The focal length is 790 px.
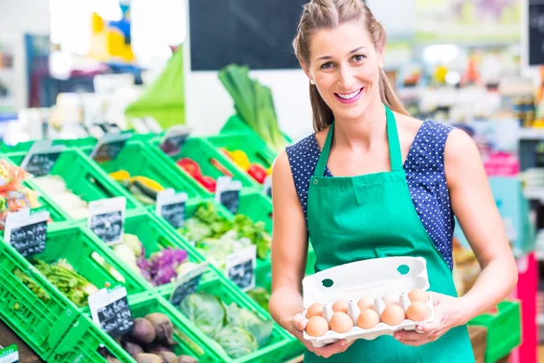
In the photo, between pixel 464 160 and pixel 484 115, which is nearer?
pixel 464 160

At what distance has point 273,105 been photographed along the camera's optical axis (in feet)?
14.8

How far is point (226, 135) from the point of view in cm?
427

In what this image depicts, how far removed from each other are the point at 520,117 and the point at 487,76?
2.66 ft

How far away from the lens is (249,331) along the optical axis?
2.86 m

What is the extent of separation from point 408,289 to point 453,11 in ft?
20.4

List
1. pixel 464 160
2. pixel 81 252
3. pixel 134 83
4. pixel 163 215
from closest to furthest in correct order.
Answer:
pixel 464 160, pixel 81 252, pixel 163 215, pixel 134 83

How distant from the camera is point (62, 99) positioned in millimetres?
8990

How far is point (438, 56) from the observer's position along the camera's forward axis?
7.87m

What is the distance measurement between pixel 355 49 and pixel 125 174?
1.81m

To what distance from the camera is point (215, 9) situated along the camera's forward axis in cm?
457

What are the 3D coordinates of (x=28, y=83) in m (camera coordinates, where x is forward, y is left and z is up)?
(9.79, 3.00, 1.21)

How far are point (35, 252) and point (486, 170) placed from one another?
123 inches

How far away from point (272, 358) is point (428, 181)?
1.11 meters

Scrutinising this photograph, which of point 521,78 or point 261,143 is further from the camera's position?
point 521,78

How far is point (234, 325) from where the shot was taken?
2.88m

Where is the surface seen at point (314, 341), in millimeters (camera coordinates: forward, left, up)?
(1749, -93, -352)

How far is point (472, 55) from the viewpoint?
25.0 feet

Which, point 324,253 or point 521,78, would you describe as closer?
point 324,253

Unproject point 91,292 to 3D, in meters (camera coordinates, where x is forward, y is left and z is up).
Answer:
(2.60, 0.59, -0.37)

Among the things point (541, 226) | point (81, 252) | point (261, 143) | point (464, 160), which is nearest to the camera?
point (464, 160)

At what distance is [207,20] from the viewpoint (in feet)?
14.9

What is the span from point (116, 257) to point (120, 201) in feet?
0.74
